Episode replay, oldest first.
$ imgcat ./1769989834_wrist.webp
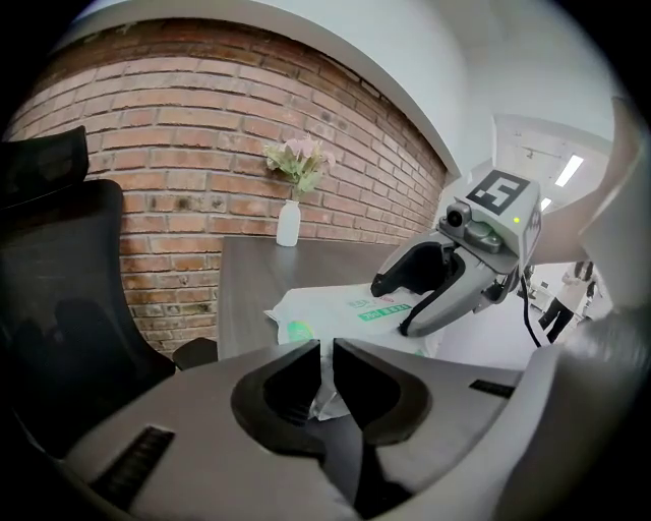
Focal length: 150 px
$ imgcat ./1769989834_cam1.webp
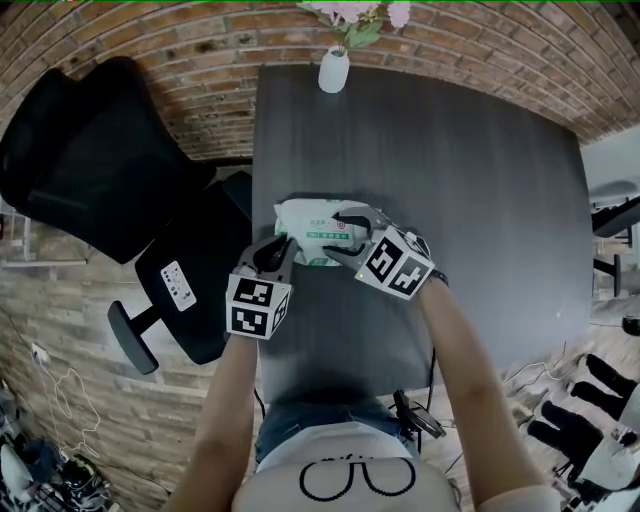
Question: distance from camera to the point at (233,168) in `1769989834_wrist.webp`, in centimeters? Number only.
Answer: 35.3

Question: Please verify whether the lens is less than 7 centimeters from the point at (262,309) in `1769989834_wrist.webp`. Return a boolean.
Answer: False

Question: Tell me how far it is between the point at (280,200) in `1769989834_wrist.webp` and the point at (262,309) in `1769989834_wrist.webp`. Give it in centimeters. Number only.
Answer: 38.8

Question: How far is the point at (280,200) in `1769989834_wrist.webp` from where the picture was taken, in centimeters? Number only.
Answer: 46.2

